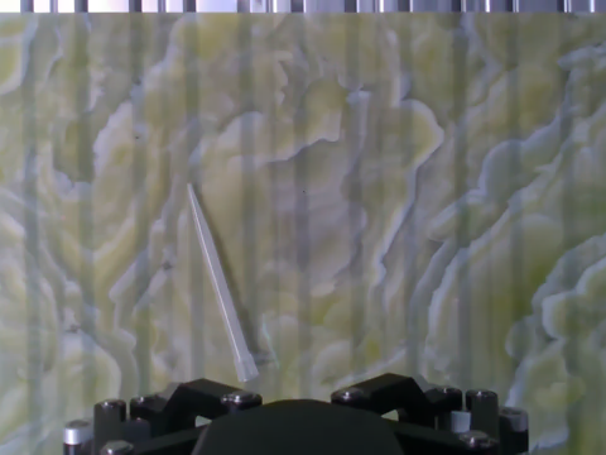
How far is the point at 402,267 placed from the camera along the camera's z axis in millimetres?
425

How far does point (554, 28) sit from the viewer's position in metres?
0.425

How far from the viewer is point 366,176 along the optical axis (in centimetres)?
42.4

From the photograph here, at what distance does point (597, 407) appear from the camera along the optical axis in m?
0.428

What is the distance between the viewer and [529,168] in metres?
0.425

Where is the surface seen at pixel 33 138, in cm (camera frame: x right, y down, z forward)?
(-19.8, -6.5, 42.1)

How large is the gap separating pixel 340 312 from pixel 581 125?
8.95 inches

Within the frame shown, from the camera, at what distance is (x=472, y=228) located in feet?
1.396

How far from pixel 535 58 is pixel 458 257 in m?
0.158

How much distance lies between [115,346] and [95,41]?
0.739 feet

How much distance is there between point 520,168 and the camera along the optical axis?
0.425 metres

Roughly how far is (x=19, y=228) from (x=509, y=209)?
36.2 cm

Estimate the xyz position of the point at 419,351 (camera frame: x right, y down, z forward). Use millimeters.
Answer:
(87, 93, 426)

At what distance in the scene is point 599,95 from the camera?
0.425 m

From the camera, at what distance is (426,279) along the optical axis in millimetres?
426

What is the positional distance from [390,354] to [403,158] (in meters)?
0.146

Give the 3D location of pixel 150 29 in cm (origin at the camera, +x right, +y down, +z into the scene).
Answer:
(-11.2, -14.6, 42.2)

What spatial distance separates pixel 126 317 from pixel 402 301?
204mm
